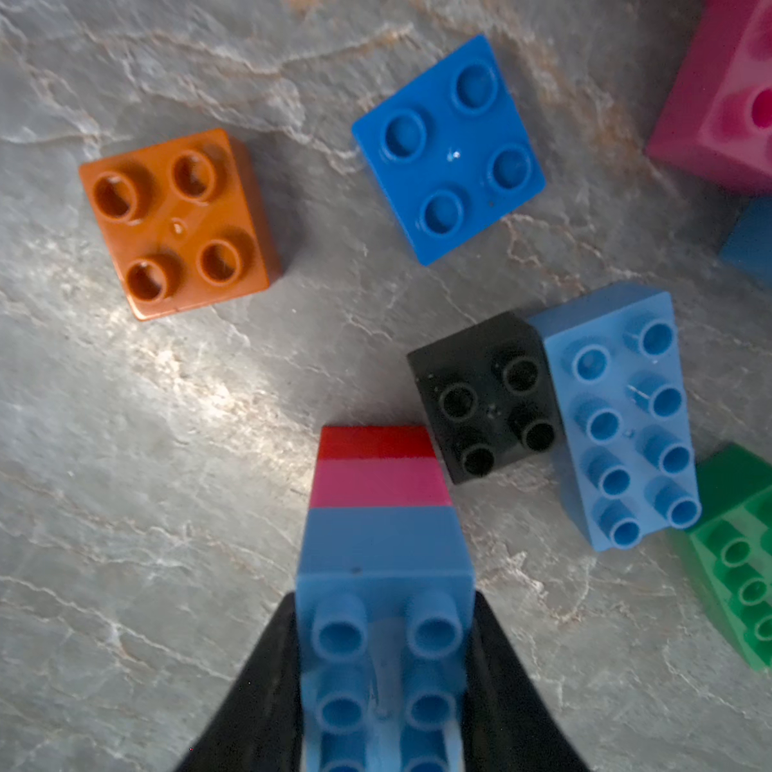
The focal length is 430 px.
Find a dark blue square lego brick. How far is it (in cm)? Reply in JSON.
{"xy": [444, 143], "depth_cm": 9.1}
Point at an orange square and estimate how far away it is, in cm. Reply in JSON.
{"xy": [174, 197], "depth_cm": 9.0}
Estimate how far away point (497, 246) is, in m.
0.116
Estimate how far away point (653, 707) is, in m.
0.173
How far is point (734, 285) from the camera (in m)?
0.123
